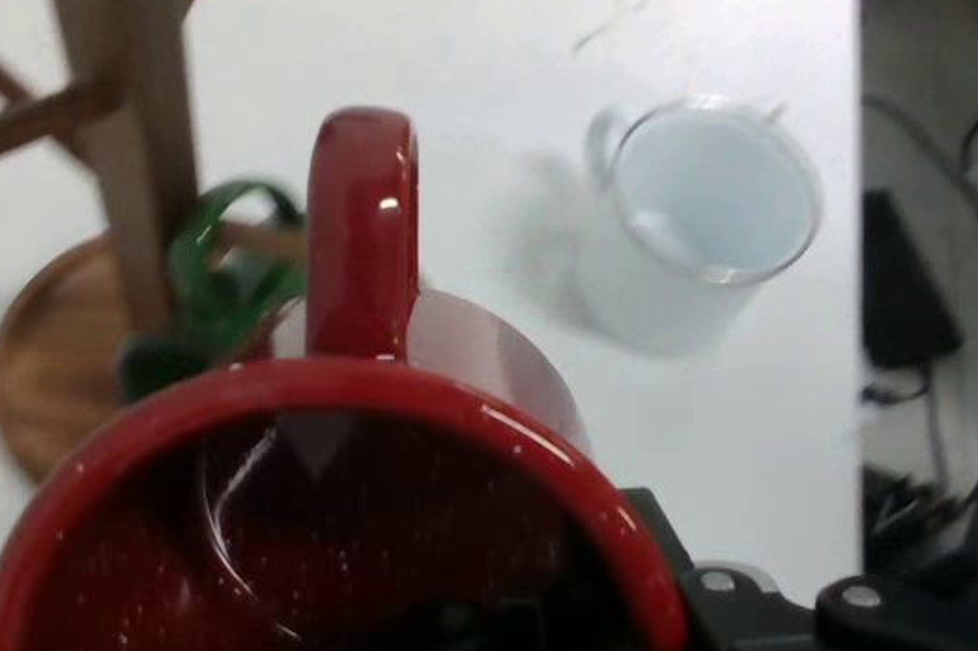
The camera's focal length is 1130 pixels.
Q1. If the image were flipped so that up becomes down, which side of the white mug at pixel <707, 208> would the wooden mug tree be on, left or right?
A1. left

Q2. If the picture were mirrored top-to-bottom, would the wooden mug tree then sit nearer the bottom edge than the red mug at pixel <191, 562>?
A2. yes

Q3. Suppose the robot picks up the red mug at pixel <191, 562>, then the white mug at pixel <707, 208>. Which way does its hand move between the picks, left or right?
A3. right

Q4. If the centre marker had to be moved to sit on the red mug at pixel <191, 562>, should the marker go right or left?
A4. left

